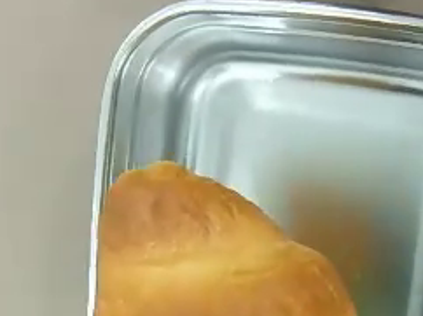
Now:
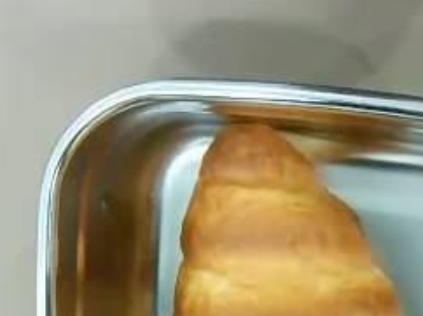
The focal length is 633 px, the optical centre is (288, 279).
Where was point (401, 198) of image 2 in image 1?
[403, 115]
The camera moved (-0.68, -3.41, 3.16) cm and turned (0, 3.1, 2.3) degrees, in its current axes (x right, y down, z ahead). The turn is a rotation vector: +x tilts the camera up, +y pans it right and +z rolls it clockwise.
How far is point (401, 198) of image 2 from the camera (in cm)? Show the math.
In image 1: (403, 115)
Lens distortion: too large to triangulate
Depth ≈ 18.1 cm
